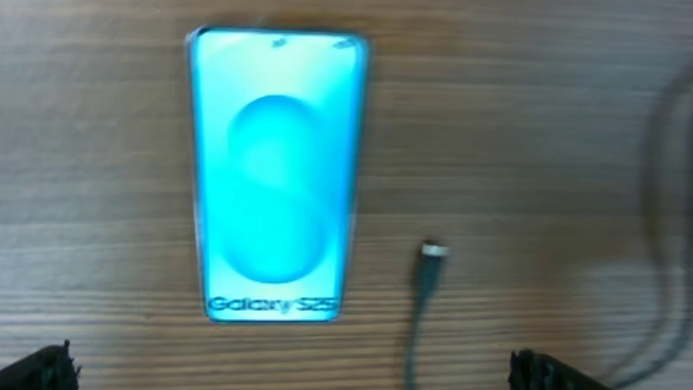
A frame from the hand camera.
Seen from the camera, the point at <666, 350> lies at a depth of 308 mm.
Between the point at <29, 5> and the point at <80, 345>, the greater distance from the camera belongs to the point at <80, 345>.
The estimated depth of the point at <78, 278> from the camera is 218 mm.
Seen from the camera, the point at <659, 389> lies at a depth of 325 mm.
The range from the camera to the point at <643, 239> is 265 mm.
